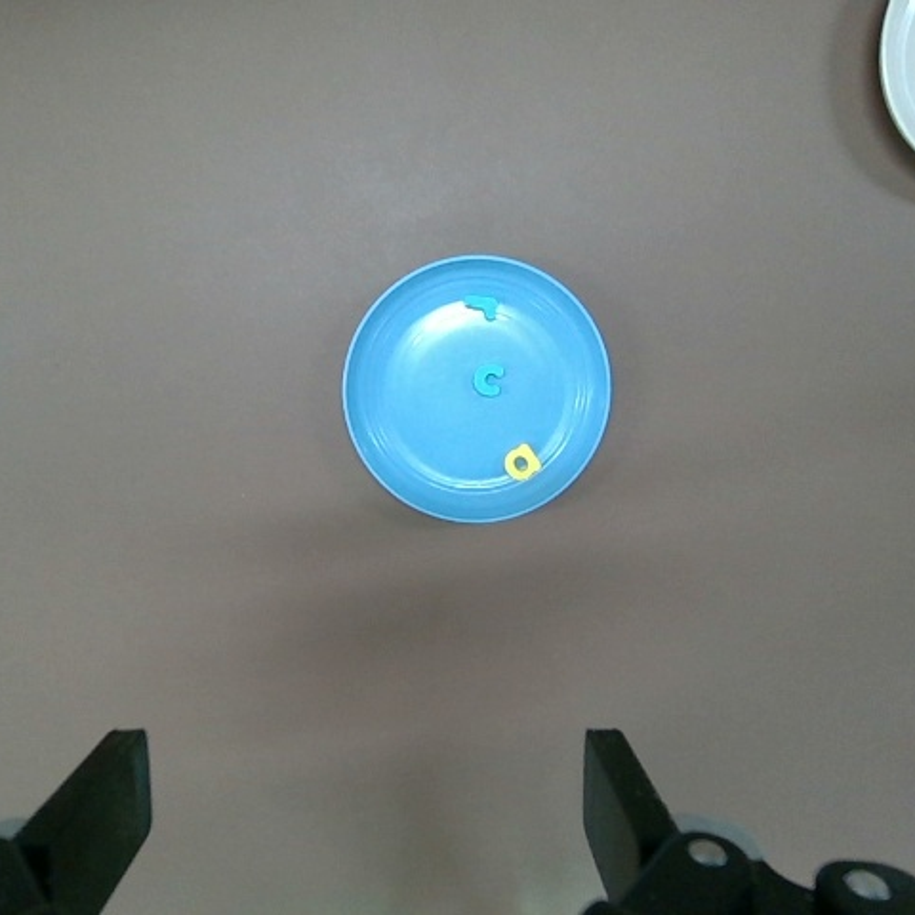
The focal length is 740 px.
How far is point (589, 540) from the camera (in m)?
0.588
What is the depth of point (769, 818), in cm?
62.7
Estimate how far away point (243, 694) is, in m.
0.617
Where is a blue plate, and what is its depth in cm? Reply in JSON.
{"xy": [406, 405], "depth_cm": 56.5}
